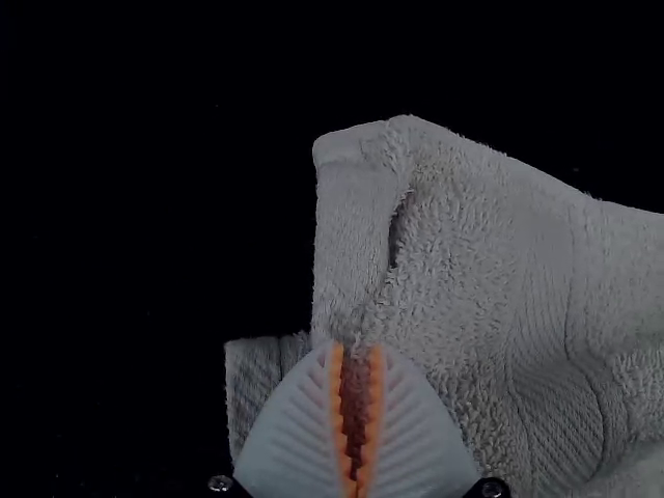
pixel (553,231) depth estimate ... 0.155 metres
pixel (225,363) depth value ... 0.173 metres
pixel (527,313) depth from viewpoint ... 0.149 metres
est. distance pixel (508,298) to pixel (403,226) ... 0.034 metres
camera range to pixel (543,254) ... 0.153 metres
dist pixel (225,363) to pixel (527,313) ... 0.093 metres
